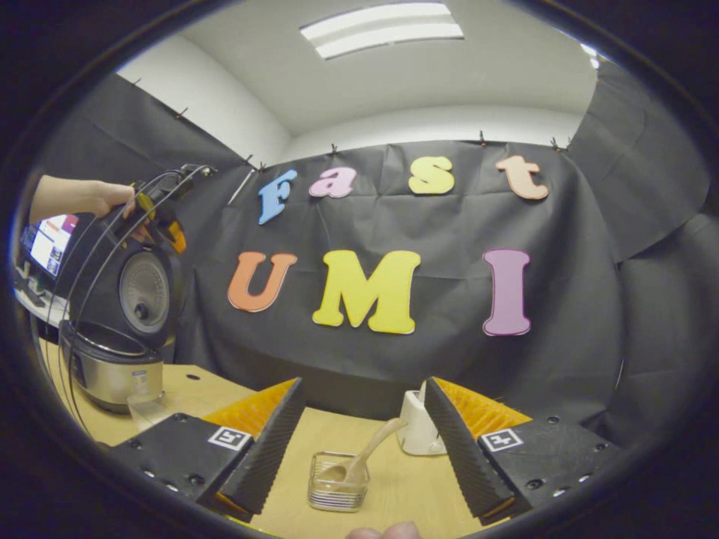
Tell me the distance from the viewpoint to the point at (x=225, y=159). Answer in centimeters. 132.3 centimeters
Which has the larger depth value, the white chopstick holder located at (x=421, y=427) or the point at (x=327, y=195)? The point at (x=327, y=195)
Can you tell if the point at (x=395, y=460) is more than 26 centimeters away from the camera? Yep
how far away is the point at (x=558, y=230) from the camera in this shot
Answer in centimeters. 63.2 centimeters
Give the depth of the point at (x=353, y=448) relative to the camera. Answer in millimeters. 419 millimeters
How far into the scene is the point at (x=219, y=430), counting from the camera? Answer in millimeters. 64 millimeters
